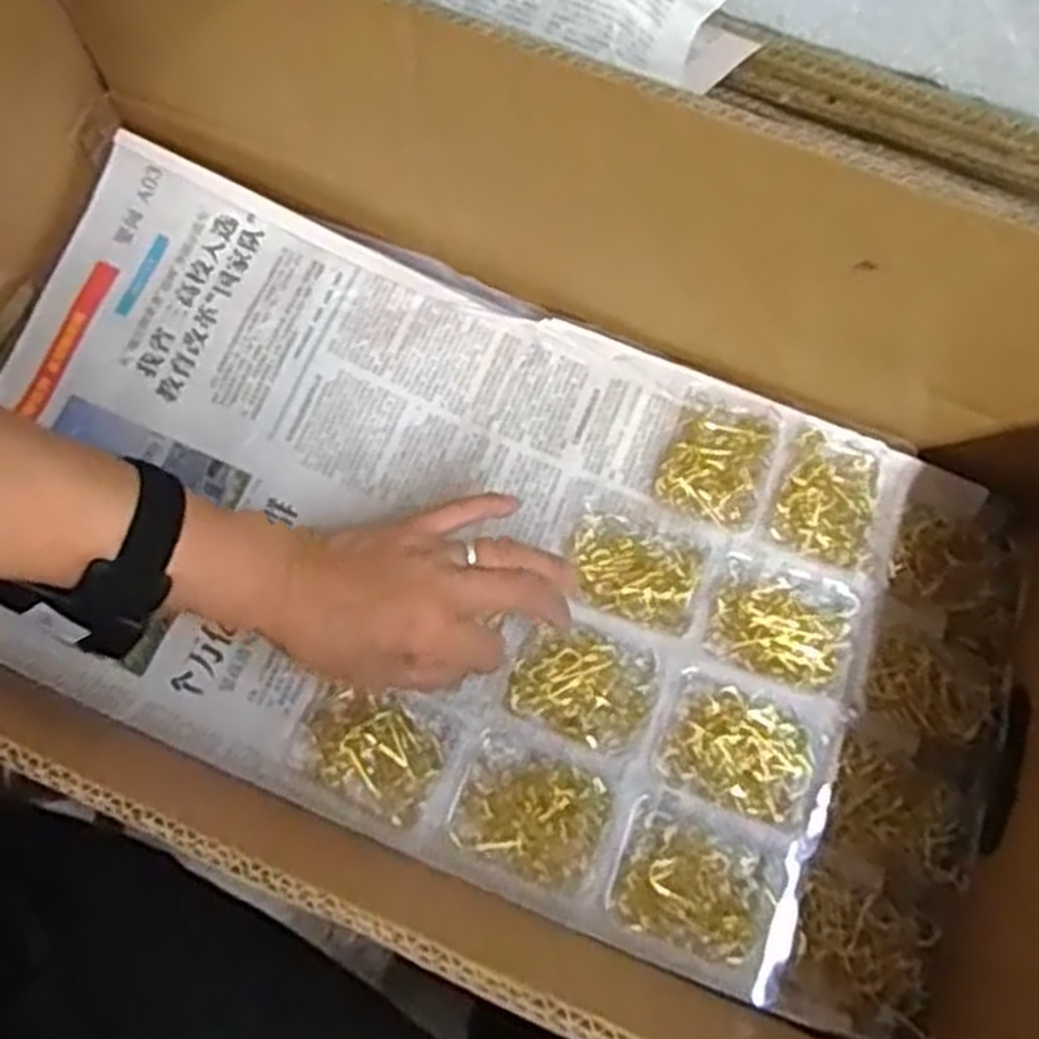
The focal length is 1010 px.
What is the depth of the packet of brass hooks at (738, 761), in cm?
51.0
